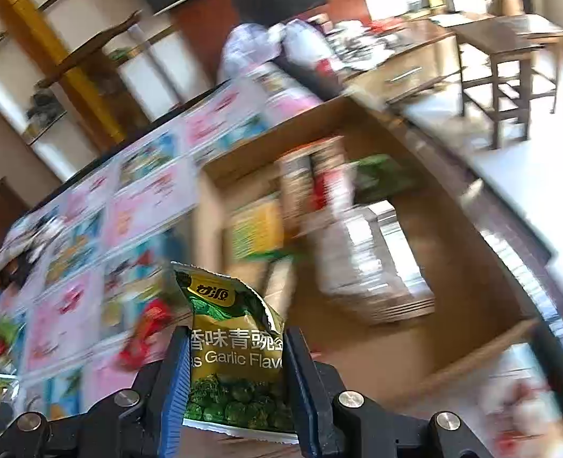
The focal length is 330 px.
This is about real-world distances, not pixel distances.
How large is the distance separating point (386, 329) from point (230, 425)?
0.145 meters

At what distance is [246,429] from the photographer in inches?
3.93

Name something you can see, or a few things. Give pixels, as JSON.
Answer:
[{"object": "open cardboard box", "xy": [476, 351]}]

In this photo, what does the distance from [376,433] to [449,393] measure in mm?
146

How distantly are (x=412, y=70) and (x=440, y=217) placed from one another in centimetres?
159.2

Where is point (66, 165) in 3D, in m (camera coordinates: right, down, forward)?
(-1.086, -0.348, 1.419)

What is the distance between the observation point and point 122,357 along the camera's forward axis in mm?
280

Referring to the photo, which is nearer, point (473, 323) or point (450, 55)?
point (473, 323)

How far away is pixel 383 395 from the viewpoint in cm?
18.6

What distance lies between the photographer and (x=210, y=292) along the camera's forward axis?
11.6 cm

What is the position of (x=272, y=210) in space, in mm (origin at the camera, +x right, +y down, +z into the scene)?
(-8, -17, 303)

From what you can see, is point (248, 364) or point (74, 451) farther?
point (248, 364)

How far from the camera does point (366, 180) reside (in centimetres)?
27.2

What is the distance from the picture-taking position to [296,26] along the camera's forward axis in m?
1.228

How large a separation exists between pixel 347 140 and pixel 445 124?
54.27 inches

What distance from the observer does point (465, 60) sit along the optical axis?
1263mm

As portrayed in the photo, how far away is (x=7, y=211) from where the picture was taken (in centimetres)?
132.1

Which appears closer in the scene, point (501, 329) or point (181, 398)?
point (181, 398)
